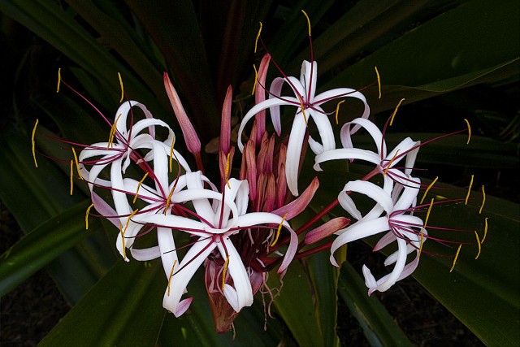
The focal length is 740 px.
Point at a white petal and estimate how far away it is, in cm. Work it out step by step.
Pixel: (295, 153)
Endpoints: (292, 194), (300, 110)
Span in the image = sqrt((300 - 292)^2 + (194 - 110)^2) = 84 px
Actual span: about 6.8 cm
Distance = focal length * actual span / span in the image = 740 * 6.8 / 84 = 59.9 cm
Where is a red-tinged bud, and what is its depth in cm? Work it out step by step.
Pixel: (261, 97)
Endpoints: (257, 142), (264, 55)
Span in the image = sqrt((264 - 257)^2 + (142 - 55)^2) = 87 px
Actual span: about 7.5 cm
Distance = focal length * actual span / span in the image = 740 * 7.5 / 87 = 63.8 cm
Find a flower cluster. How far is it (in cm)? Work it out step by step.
Pixel: (251, 197)
Endpoints: (92, 194), (430, 188)
Span in the image = sqrt((430 - 92)^2 + (194 - 188)^2) = 338 px
Actual span: about 27.3 cm
Distance = focal length * actual span / span in the image = 740 * 27.3 / 338 = 59.8 cm
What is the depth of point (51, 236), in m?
0.752
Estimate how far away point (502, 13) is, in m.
0.727
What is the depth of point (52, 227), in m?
0.758
